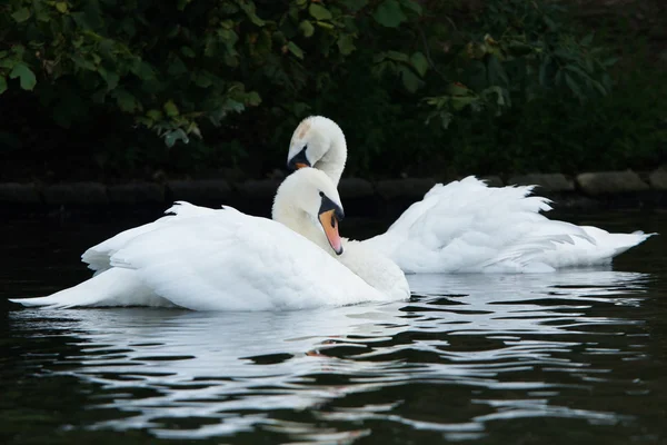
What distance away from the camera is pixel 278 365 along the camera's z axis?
11.5m

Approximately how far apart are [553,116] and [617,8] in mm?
5676

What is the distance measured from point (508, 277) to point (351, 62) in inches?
457

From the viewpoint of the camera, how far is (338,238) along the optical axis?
642 inches

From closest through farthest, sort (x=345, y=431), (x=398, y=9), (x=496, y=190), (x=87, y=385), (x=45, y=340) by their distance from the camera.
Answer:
1. (x=345, y=431)
2. (x=87, y=385)
3. (x=45, y=340)
4. (x=496, y=190)
5. (x=398, y=9)

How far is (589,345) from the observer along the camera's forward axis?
1268cm

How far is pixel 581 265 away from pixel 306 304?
19.9ft

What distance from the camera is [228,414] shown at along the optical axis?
9.62 m

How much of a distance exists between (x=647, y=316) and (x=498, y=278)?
4815mm

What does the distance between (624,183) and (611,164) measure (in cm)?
106

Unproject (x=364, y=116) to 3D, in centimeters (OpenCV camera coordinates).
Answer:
(33, -115, 3030)

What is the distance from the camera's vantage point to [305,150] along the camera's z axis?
2061cm

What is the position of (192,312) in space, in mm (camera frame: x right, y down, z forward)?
(-764, 486, 15234)

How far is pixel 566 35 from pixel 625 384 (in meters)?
16.9

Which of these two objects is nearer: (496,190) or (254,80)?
(496,190)

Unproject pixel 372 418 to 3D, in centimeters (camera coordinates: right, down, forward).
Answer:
(13, 67, 952)

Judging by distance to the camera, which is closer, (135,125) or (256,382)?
(256,382)

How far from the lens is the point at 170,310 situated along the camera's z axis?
15.4m

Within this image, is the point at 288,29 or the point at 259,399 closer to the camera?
the point at 259,399

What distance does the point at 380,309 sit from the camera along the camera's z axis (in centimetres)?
1537

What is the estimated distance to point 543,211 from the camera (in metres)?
27.3

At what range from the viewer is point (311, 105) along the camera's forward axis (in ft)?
101

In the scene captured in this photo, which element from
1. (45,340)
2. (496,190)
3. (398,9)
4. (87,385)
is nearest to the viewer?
(87,385)
